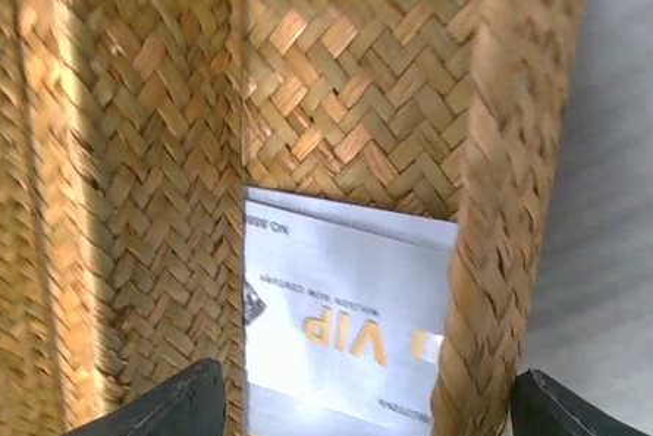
Q: How far do I shift left or right to line up with the brown woven tray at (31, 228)? Use meters. No need to be exact.
A: left by 0.10 meters
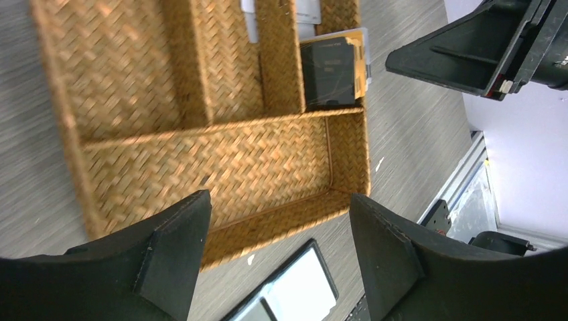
Q: How far do I shift left or right to line up with the woven tray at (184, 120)? Use meters. No need to be exact.
A: left by 0.08 meters
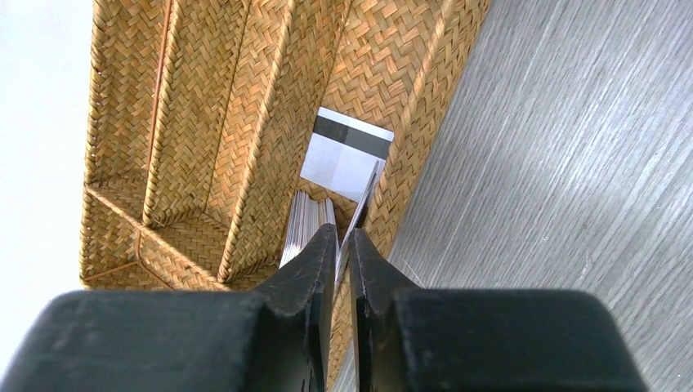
Q: How far do I shift left or right to line up with the brown woven tray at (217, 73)? Use meters. No need to be exact.
A: left by 0.10 meters
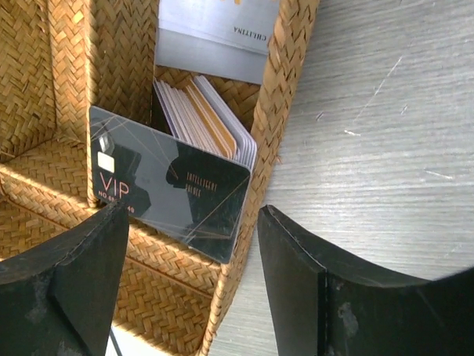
Q: How far do I shift left or right to line up with the woven tray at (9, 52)? Use meters. No need to be exact.
A: left by 0.12 meters
